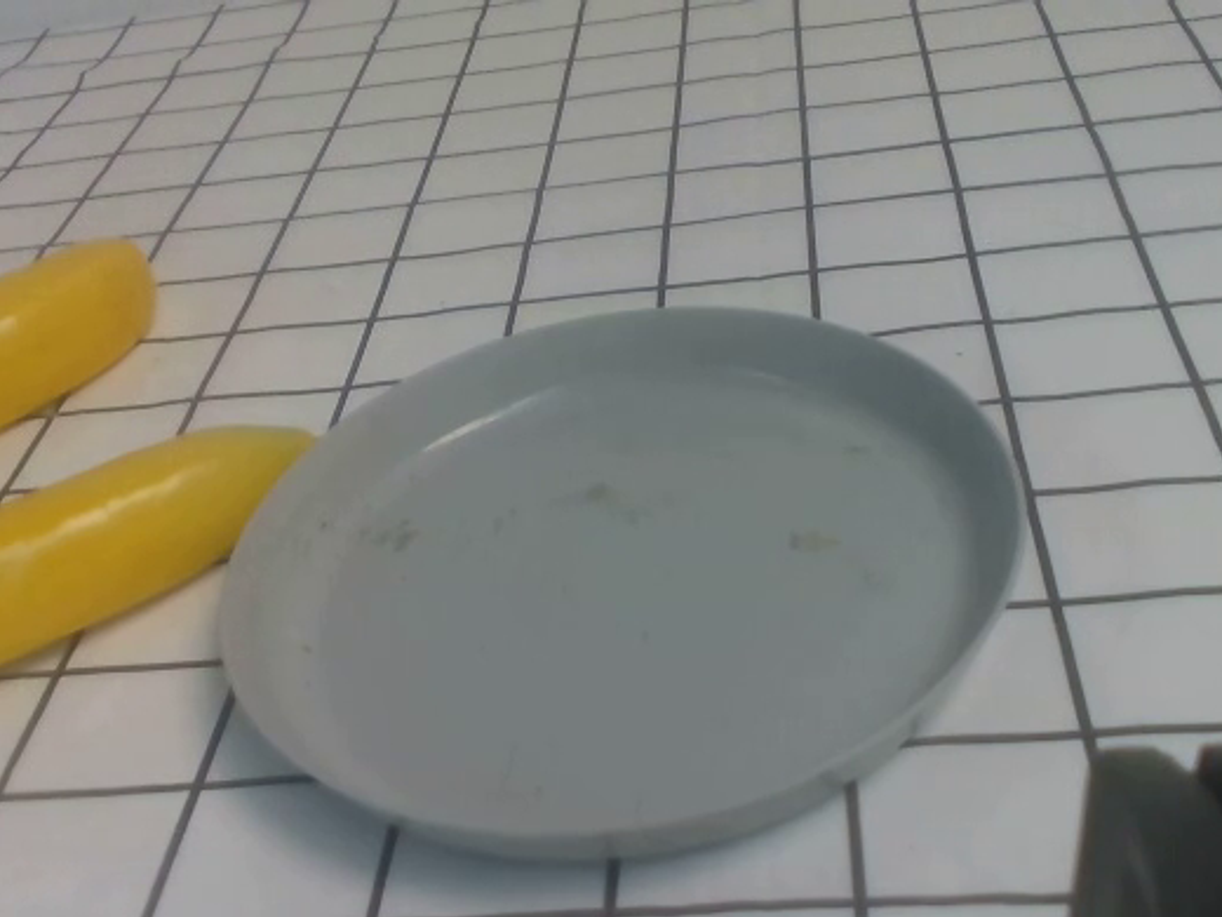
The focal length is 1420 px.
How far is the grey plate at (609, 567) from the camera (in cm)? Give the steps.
Real span ≈ 18.9 cm
Edges: (219, 628), (1018, 543)
Span in pixels = √((1018 - 219)² + (628 - 543)²) = 804 px
Distance from the camera = focal length · real span / span in pixels = 1420 · 18.9 / 804 = 33.4 cm
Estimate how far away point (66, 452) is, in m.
0.448
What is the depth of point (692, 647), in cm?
33.4
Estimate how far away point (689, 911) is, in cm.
28.0
